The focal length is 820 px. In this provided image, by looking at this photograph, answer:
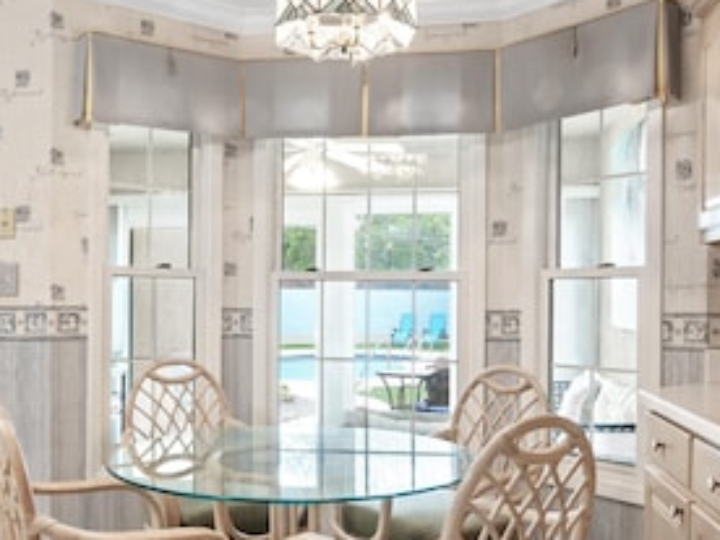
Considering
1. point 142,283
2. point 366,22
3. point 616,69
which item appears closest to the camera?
point 366,22

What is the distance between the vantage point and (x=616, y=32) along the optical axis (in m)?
3.07

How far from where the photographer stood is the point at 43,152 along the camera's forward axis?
10.6 feet

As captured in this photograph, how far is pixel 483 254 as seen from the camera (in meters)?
3.55

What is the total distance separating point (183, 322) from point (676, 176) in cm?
211

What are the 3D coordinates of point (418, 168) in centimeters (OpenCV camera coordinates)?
(25, -44, 370)

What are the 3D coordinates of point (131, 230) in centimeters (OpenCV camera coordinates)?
(-101, -17, 358)

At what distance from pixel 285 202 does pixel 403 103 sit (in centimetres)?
70

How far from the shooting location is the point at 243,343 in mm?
3753

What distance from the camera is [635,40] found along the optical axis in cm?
302

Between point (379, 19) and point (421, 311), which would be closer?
point (379, 19)

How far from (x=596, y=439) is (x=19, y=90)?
2689mm

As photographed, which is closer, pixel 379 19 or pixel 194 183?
pixel 379 19

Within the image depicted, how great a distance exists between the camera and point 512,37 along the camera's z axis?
3.56 meters

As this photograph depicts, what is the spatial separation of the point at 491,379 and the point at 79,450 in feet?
5.64

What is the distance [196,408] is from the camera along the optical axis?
3.23 metres

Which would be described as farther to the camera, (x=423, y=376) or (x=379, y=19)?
(x=423, y=376)

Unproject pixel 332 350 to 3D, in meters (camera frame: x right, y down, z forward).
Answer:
(-0.13, 0.38, 3.75)

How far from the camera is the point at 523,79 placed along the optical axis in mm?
3383

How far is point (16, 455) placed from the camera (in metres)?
1.75

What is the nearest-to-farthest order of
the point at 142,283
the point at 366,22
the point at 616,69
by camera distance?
the point at 366,22 → the point at 616,69 → the point at 142,283

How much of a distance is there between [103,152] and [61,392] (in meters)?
1.00

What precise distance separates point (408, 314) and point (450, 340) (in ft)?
0.71
